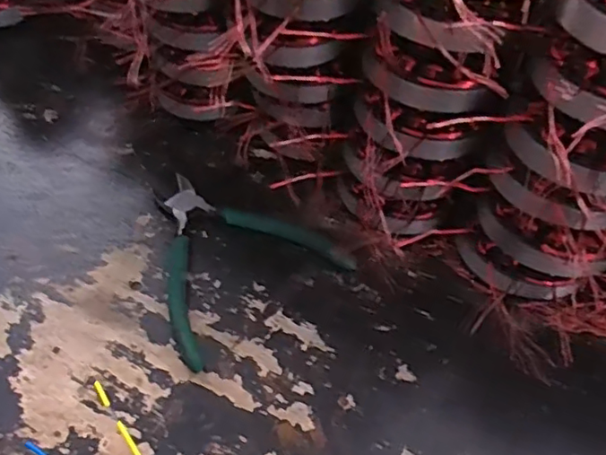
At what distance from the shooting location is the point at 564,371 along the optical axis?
0.374 metres

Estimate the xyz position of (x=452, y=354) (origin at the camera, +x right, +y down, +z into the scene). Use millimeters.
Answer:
(91, 80, 379)

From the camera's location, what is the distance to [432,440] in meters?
0.347

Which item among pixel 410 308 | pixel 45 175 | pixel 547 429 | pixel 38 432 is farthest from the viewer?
pixel 45 175

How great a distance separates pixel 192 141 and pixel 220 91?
4.4 cm

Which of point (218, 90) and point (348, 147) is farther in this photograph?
point (218, 90)

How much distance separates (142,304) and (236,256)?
7.3 cm

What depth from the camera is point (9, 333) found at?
0.353 meters

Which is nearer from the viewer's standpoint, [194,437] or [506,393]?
[194,437]

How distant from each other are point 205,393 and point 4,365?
12.8 centimetres

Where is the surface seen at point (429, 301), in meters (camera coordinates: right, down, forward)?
(0.082, 0.050, 0.401)

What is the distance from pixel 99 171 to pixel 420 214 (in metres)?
0.246

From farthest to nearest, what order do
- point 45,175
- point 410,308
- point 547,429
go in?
point 45,175
point 410,308
point 547,429

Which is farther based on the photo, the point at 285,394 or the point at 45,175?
the point at 45,175

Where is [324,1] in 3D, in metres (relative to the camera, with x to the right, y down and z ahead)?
(0.010, -0.131, 0.348)

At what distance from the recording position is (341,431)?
34.3 centimetres

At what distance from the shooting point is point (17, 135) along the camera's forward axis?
455mm

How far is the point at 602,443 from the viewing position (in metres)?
0.355

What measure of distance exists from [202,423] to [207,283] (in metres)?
0.097

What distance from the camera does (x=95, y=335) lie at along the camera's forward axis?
1.175ft

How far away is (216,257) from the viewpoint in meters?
0.405

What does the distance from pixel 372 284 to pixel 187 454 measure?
16.4cm

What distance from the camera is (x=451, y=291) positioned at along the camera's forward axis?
40.8 centimetres
